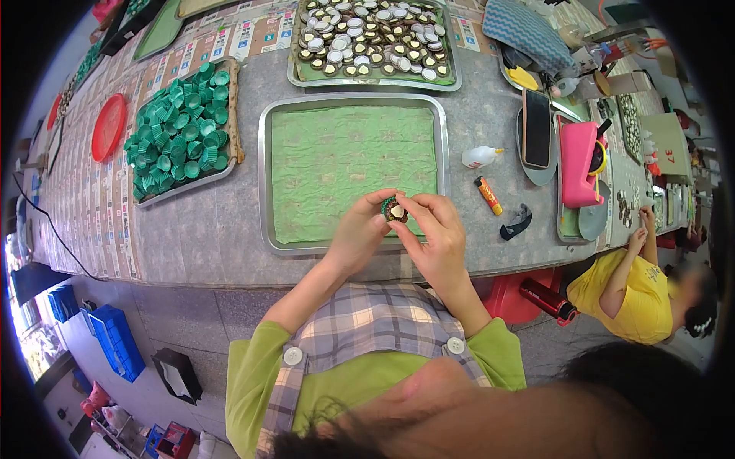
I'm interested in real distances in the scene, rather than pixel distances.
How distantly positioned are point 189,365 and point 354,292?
186.0cm

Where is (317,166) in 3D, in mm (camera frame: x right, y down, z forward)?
(-81, -122, 369)

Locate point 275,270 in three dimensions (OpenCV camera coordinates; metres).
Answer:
(-0.162, 0.052, 0.395)

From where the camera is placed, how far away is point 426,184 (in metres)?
0.38

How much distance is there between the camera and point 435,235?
239 mm

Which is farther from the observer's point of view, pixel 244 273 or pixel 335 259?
pixel 244 273

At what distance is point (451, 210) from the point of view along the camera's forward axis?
247 mm

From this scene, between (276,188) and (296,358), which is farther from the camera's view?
(276,188)

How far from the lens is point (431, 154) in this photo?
1.217 ft

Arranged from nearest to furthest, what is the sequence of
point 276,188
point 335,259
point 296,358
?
point 296,358
point 335,259
point 276,188

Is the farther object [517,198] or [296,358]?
[517,198]

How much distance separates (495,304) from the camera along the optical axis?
0.77 meters

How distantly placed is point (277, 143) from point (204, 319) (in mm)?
1373

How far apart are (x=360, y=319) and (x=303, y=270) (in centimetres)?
16.1

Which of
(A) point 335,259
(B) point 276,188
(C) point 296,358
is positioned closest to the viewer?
(C) point 296,358

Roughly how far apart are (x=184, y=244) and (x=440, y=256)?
0.47 meters

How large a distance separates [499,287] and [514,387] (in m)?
0.63

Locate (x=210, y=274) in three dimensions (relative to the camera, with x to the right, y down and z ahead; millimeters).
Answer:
(-310, 66, 390)

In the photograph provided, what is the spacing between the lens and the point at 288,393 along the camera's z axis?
0.20 m

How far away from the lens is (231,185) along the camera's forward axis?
36.8 centimetres

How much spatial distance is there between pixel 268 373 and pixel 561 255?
24.02 inches

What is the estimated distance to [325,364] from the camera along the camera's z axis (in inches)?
9.26

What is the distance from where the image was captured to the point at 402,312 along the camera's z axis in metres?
0.28
